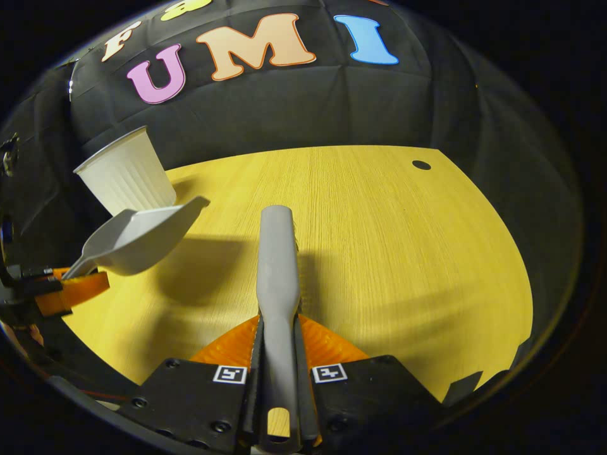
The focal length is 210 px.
From where this photo was taken, how far away is the desk near [378, 253] (millimetres)? Roughly is fine. Number only.

271

From where this photo was taken, how far away is the spot at [184, 285] (millimetres)? Roughly is fine. Number only.

249

From where this photo was taken, how far away is the spot at [242, 223] (millimetres)? Roughly is fine. Number only.

340

